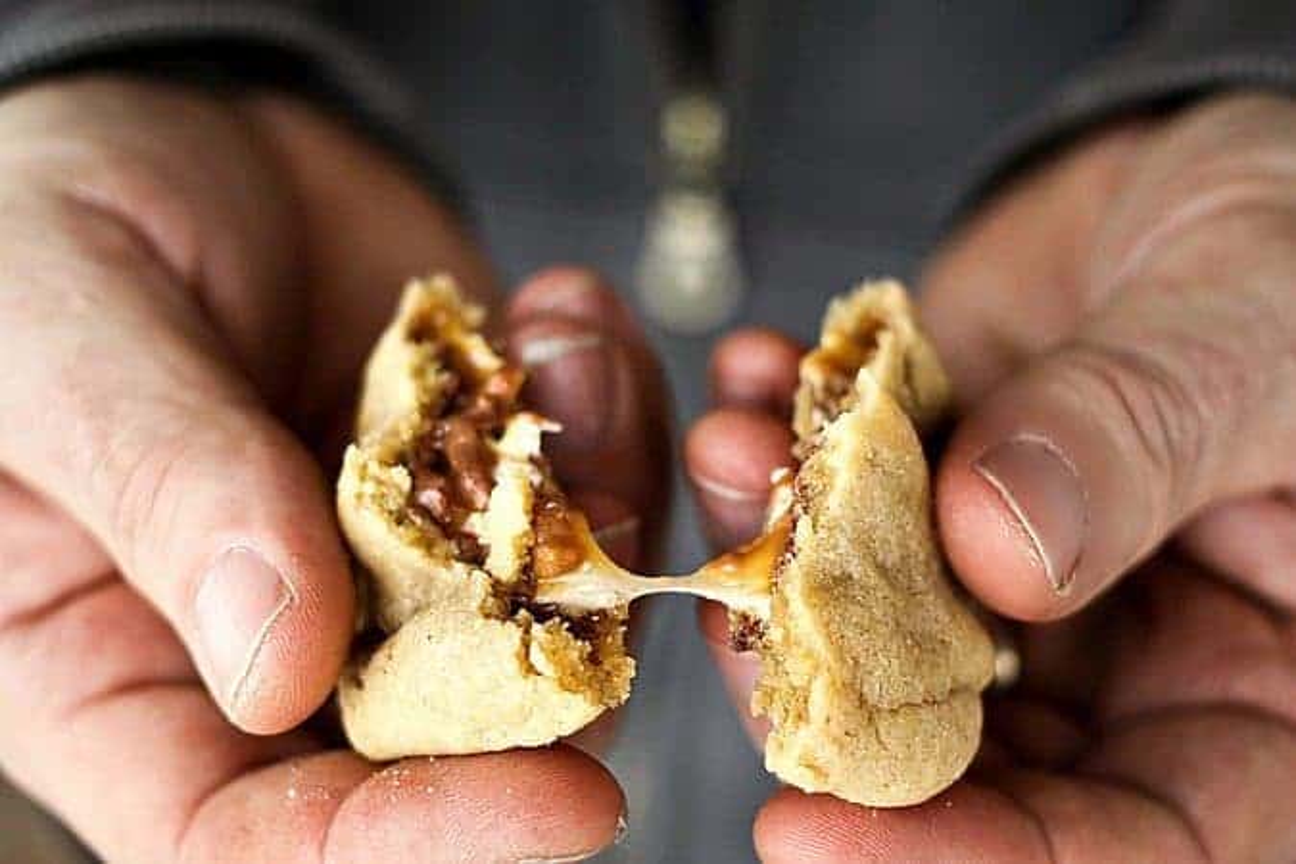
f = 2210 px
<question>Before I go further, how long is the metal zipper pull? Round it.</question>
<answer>4 cm.</answer>
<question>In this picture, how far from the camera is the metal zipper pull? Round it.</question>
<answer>35 cm.</answer>
